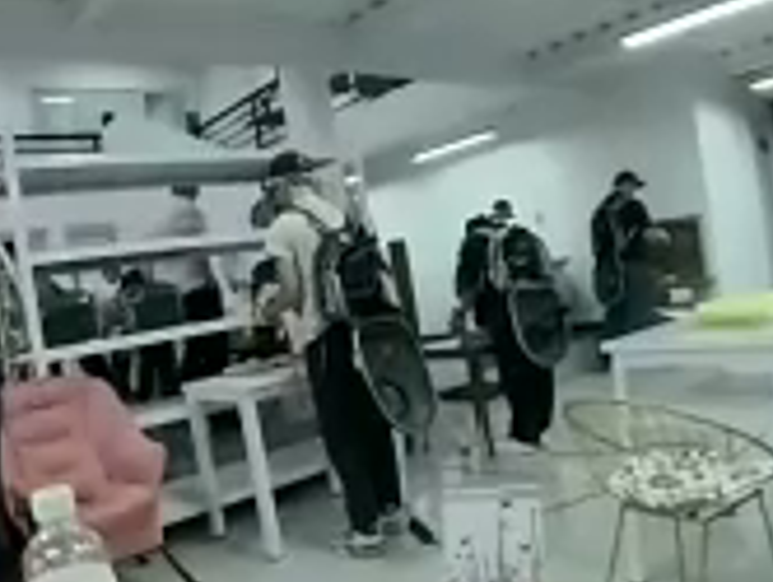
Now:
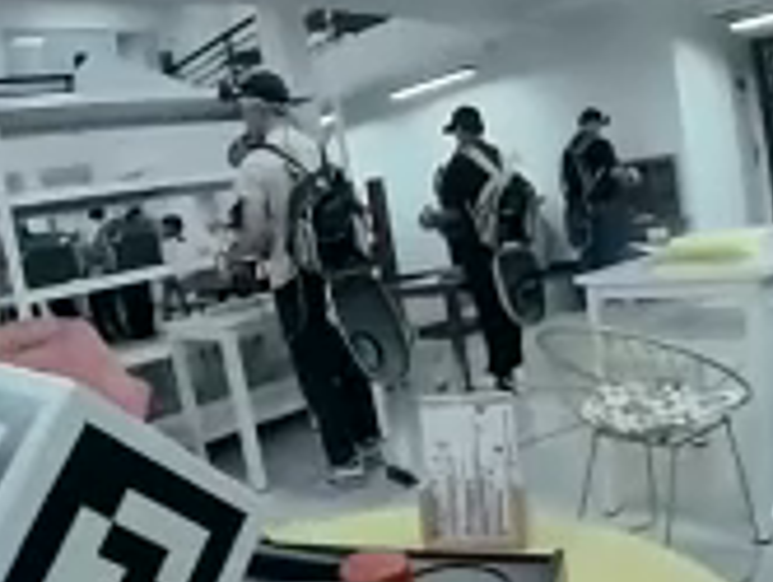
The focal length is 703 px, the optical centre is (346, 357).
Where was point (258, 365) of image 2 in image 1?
[277, 428]
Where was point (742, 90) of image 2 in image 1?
[764, 151]
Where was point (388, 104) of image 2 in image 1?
[411, 165]
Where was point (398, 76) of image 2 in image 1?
[421, 138]
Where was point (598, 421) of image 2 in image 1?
[625, 494]
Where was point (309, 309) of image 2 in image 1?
[335, 357]
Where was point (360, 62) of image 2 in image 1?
[384, 124]
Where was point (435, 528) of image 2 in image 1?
out of view
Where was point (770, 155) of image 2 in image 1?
out of view
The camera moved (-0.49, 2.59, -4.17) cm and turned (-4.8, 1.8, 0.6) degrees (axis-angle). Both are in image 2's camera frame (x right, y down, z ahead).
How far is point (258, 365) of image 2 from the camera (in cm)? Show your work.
Match in image 1: (277, 428)
Lens distortion: small
With the camera's turn undone = (277, 428) rotated by (4.8, -1.8, -0.6) degrees = (255, 370)
Disparity in y = 370 - 365 = 5 px, too small to triangulate
Estimated depth ≈ 374.7 cm
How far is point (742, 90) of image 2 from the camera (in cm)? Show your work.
Match in image 1: (764, 151)
Lens distortion: too large to triangulate
Estimated depth ≈ 458.8 cm
